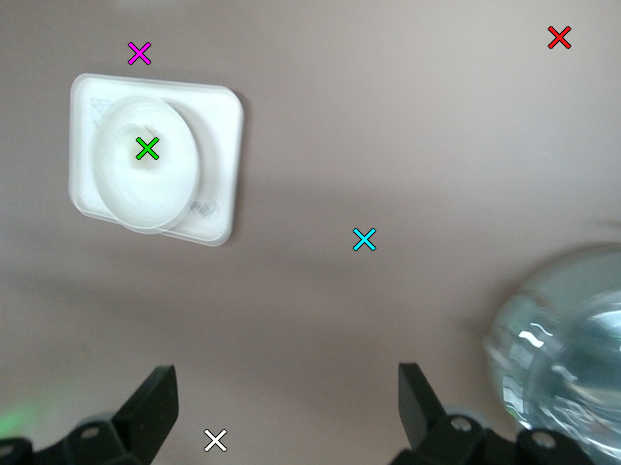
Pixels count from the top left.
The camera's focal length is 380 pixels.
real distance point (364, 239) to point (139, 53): 0.43 m.
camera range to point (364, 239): 0.48 m.
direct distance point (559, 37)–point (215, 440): 0.72 m.
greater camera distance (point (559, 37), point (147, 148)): Point (147, 148).
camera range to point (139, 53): 0.56 m.
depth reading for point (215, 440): 0.61 m.
